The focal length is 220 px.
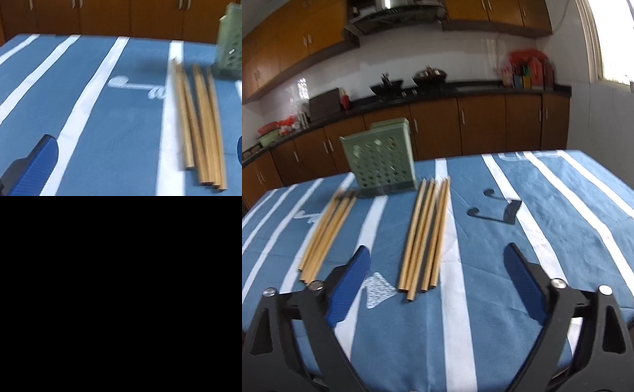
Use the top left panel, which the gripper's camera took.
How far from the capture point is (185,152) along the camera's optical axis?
234mm

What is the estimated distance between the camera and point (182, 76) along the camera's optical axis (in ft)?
1.203

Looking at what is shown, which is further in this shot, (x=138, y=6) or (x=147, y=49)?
(x=138, y=6)

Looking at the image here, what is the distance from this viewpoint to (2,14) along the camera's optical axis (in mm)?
1536

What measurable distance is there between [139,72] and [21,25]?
1.555 metres

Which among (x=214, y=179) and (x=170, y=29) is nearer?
(x=214, y=179)

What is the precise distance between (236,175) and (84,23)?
1.481 metres

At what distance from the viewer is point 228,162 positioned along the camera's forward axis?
0.721ft

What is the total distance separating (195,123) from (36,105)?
0.765ft

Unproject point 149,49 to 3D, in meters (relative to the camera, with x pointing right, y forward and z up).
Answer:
(0.062, 0.461, 0.107)

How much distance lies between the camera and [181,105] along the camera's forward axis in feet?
0.993

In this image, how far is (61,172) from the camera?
224 millimetres

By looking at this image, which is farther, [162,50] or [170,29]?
[170,29]

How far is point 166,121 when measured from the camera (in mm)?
284

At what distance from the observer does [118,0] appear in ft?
4.420

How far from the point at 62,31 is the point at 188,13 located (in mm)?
928

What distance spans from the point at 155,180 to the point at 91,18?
1425 millimetres

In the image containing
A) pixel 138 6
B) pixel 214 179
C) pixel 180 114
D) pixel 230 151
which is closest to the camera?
pixel 214 179

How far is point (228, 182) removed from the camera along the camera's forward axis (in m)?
0.199

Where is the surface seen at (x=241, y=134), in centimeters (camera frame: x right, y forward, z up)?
(15.7, 25.2, -5.2)

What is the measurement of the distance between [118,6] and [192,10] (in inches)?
19.90

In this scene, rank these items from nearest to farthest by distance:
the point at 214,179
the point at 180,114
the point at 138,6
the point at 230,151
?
the point at 214,179 < the point at 230,151 < the point at 180,114 < the point at 138,6

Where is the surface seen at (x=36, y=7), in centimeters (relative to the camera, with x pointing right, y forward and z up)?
(-66.7, 145.5, 66.8)
